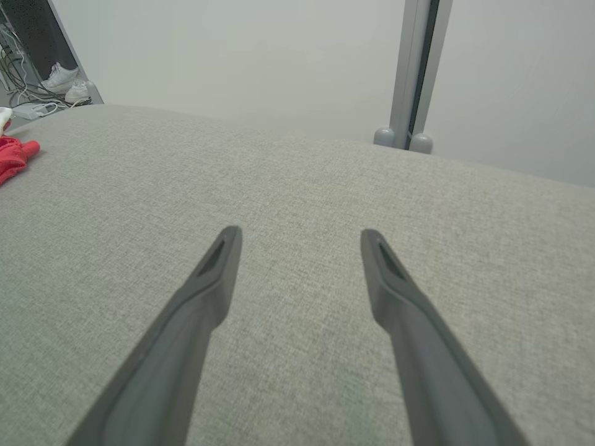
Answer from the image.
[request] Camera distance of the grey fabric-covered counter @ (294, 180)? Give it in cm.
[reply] 25.6
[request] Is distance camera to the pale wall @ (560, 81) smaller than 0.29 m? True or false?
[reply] False.
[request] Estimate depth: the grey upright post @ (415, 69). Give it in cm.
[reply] 50.0
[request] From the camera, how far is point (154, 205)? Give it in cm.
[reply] 24.0
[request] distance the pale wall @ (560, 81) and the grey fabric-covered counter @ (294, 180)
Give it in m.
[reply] 0.437
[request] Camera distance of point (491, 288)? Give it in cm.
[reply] 16.3
